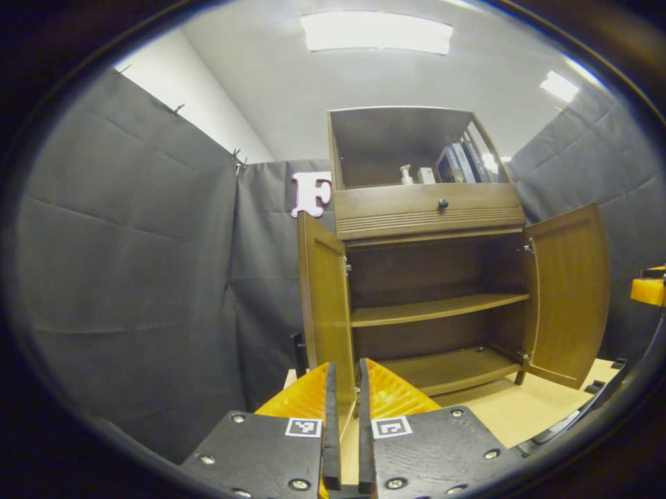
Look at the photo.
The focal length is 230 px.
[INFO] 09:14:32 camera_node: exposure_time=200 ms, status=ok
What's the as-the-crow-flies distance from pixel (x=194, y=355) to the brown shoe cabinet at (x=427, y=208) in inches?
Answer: They're about 41.7 inches apart.
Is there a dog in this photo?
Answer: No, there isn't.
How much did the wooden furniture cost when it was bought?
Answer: The photo can't show what the furniture cost.
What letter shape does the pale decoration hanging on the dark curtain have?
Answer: It is shaped like a capital letter F.
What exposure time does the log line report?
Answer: 200 ms
